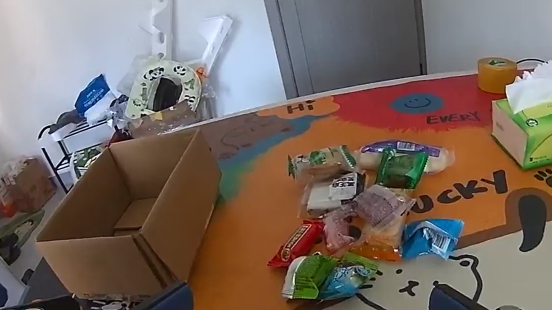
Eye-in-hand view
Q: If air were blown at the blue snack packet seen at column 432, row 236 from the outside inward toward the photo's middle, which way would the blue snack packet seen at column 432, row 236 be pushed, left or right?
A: left
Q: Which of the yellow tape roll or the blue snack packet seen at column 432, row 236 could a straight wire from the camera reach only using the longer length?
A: the yellow tape roll
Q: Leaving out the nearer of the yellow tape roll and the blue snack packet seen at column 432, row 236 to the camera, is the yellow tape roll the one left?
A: yes
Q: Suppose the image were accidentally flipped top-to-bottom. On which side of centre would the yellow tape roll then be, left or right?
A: right
